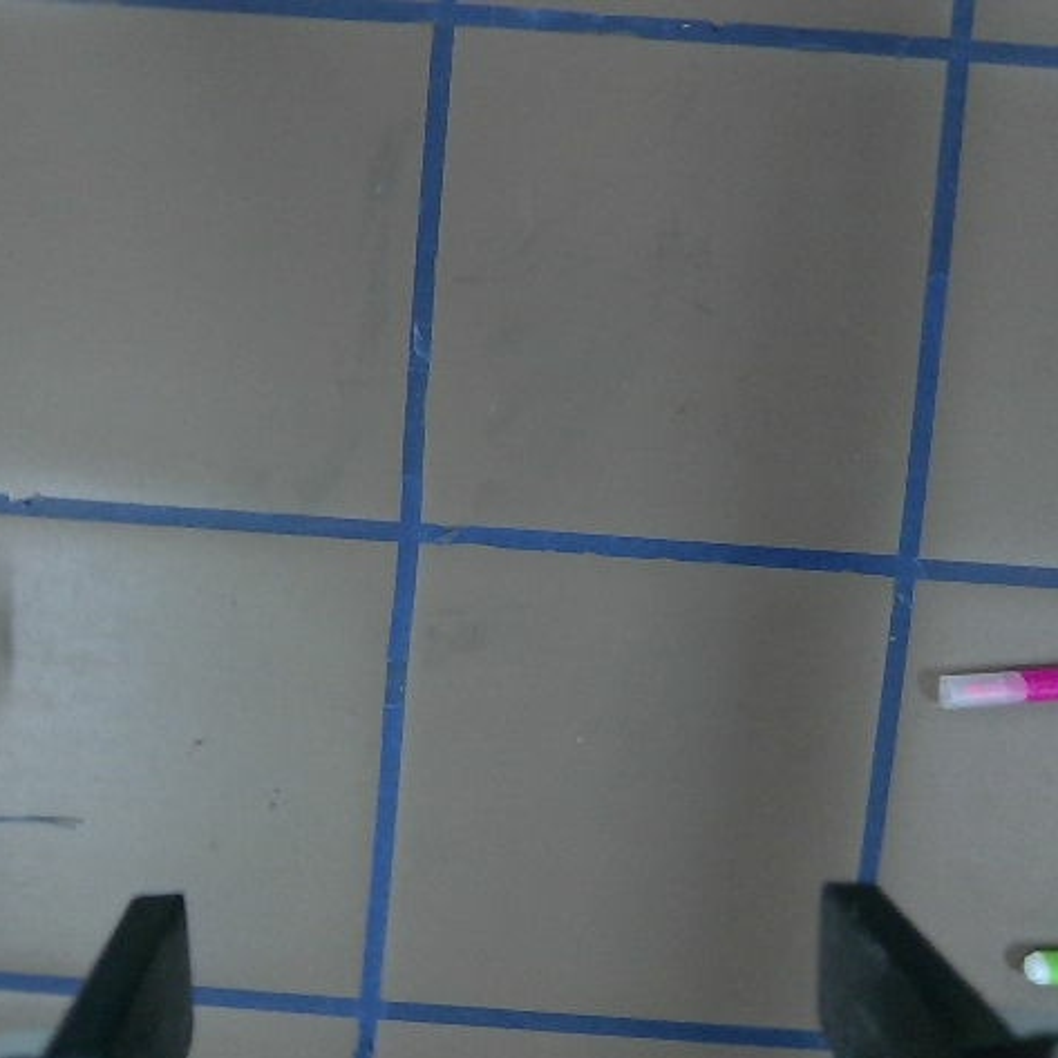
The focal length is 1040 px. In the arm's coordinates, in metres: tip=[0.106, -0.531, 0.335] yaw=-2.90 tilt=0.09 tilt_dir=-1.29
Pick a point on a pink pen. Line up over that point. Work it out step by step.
Pink pen: pixel (1041, 683)
Spot straight below the gripper: (451, 643)
Error right in the image ~ 0.278 m
Error up in the image ~ -0.023 m
Image right, in the arm's axes = (cos(yaw), sin(yaw)) = (cos(-2.90), sin(-2.90)) = (-0.971, -0.239)
Image up, in the arm's axes = (-sin(yaw), cos(yaw)) = (0.239, -0.971)
Move = error right * image right + error up * image up = 0.278 * (-0.971, -0.239) + (-0.023) * (0.239, -0.971) = (-0.275, -0.044) m
Target = tip + move = (0.106, -0.531) + (-0.275, -0.044) = (-0.169, -0.575) m
Length of the move = sqrt((-0.275)**2 + (-0.044)**2) = 0.278 m
Already lined up (within 0.02 m)? 0.278 >= 0.02, so no
